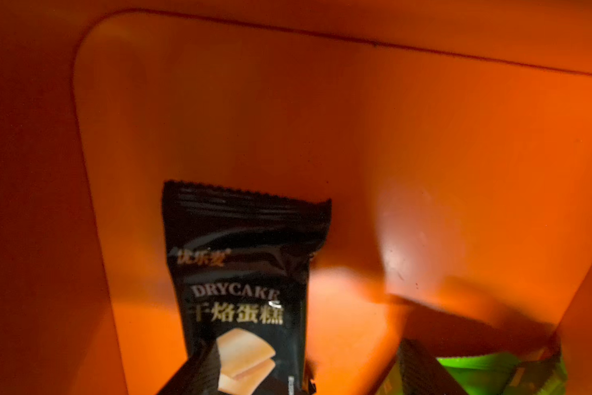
Horizontally, relative to the green packet seen at (518, 391), is the black packet seen at (244, 240) left or right in the picture? Format: JSON
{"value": "left"}
To reach the green packet seen at (518, 391) in this image, which way should the black packet seen at (244, 240) go vertically? Format: JSON
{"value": "down"}
